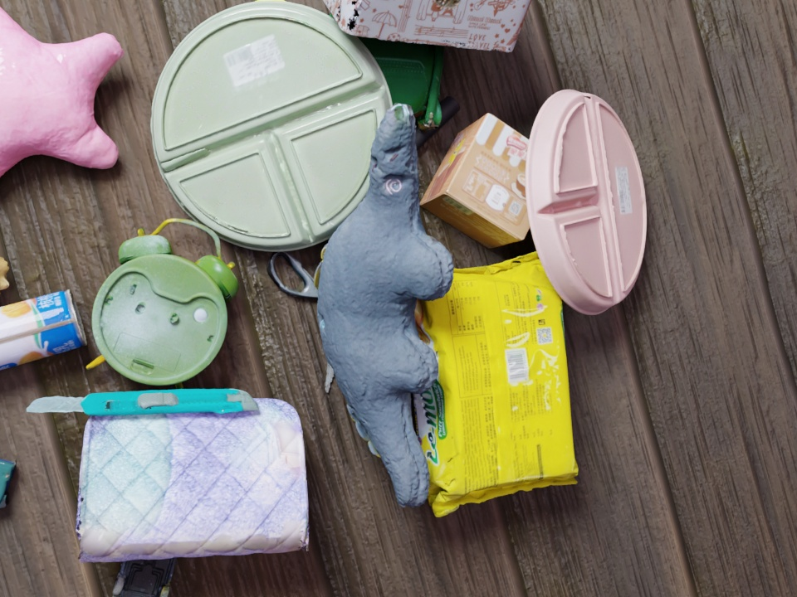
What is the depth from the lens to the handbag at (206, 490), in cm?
67.2
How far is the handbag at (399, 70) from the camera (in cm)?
74.6
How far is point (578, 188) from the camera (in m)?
0.75
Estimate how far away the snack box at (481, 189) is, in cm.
77.4
